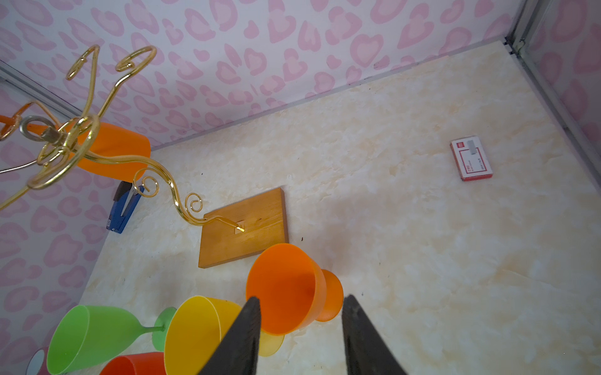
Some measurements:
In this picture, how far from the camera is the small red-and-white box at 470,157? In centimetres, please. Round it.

about 35 centimetres

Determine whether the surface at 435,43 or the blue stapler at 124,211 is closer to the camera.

the surface at 435,43

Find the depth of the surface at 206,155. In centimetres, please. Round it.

about 65 centimetres

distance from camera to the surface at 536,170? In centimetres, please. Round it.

about 32 centimetres

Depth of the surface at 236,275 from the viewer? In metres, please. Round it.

about 0.44 metres

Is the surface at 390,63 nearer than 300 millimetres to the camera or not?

no

